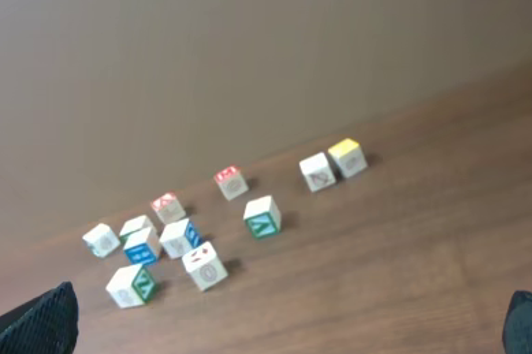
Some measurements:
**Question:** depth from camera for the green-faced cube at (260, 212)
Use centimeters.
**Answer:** 46.1

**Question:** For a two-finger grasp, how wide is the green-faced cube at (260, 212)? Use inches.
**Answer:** 1.4

